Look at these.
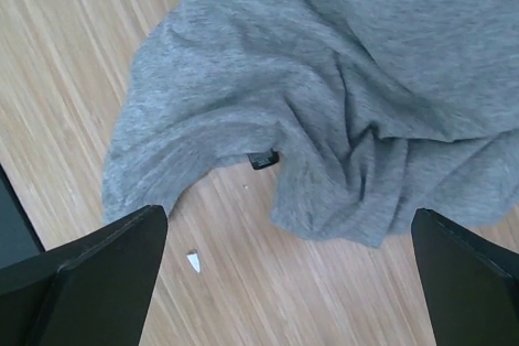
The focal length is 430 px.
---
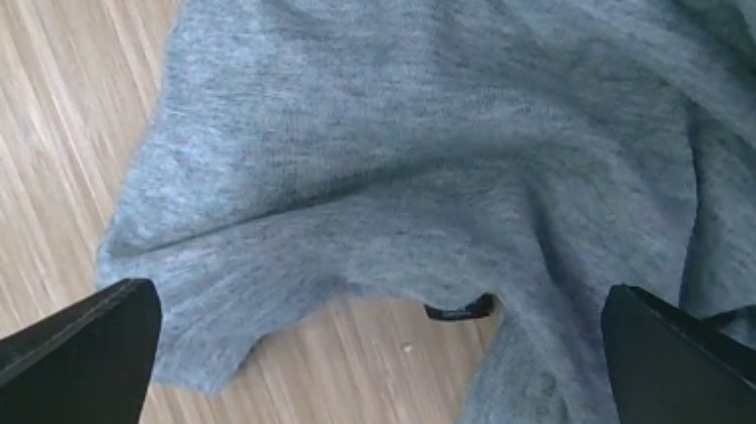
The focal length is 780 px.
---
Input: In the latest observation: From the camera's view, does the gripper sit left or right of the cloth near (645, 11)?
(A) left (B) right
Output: A
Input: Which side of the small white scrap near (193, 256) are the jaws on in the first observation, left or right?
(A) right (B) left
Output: A
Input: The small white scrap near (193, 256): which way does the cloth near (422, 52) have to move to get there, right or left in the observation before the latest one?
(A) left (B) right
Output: A
